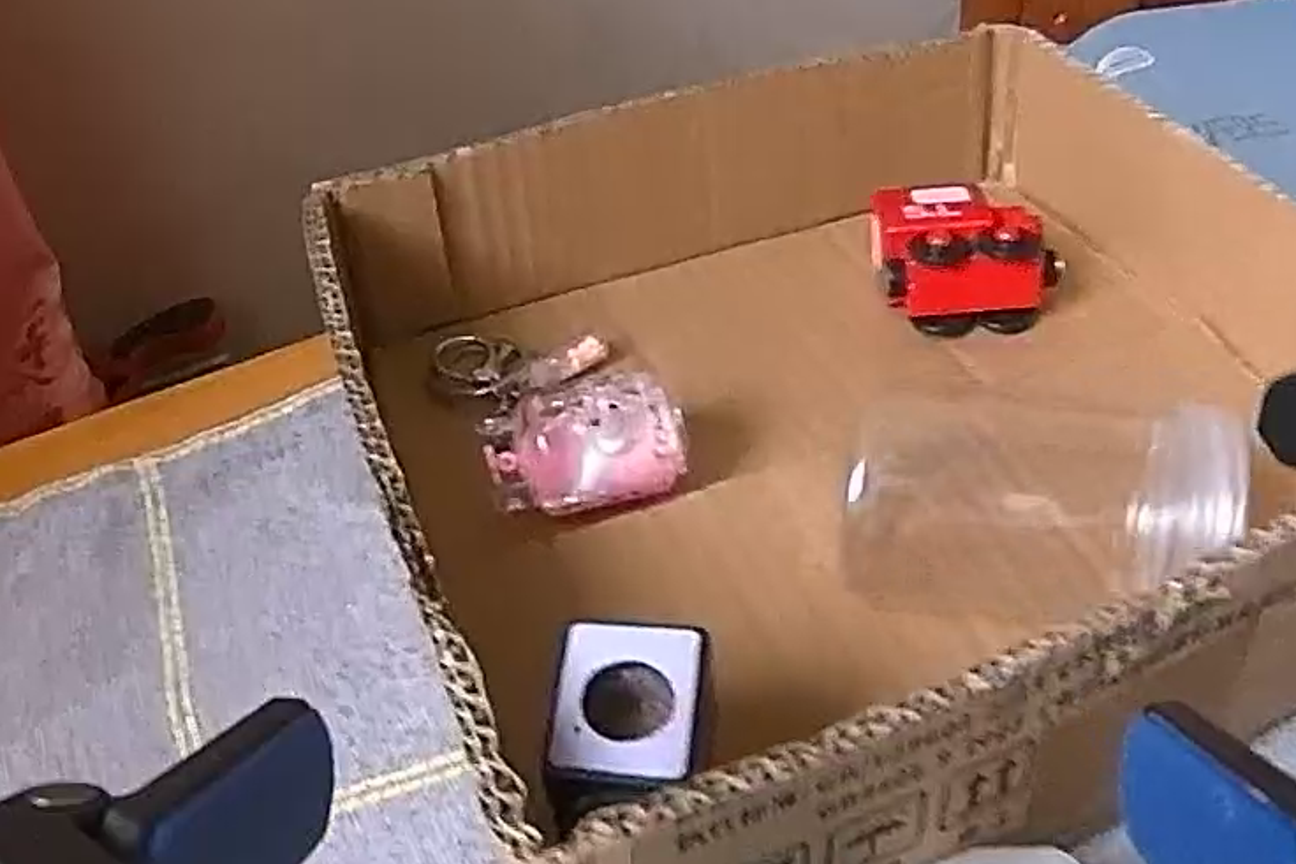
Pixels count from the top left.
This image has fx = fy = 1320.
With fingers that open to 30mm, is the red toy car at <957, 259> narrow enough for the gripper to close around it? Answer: no
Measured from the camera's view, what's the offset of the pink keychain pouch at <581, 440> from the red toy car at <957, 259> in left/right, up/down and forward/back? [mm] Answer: left 105mm, down 53mm and back 55mm
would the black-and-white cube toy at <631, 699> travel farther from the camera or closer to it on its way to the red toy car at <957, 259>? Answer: farther
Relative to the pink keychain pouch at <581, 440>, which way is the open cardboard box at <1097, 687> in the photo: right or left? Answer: right
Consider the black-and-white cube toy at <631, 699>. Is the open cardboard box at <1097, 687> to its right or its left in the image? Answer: right
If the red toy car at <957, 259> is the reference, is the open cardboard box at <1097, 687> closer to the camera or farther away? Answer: closer
